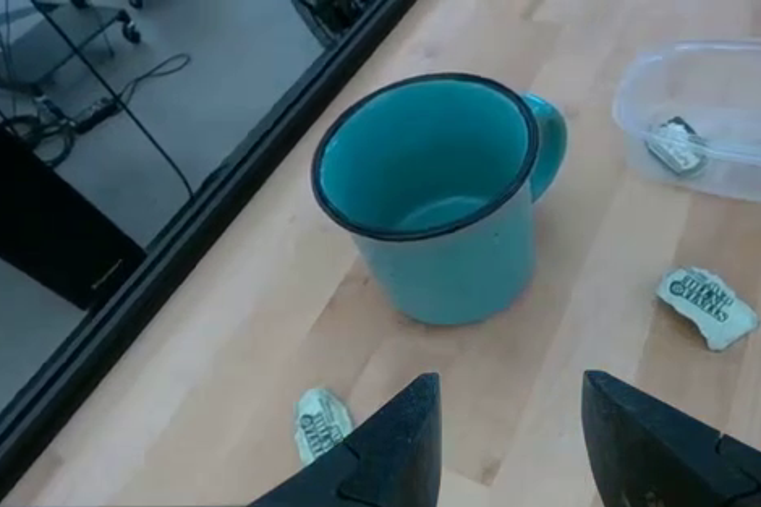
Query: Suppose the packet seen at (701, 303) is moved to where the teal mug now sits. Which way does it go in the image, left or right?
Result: left
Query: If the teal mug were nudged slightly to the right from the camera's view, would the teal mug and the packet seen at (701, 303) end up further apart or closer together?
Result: closer together
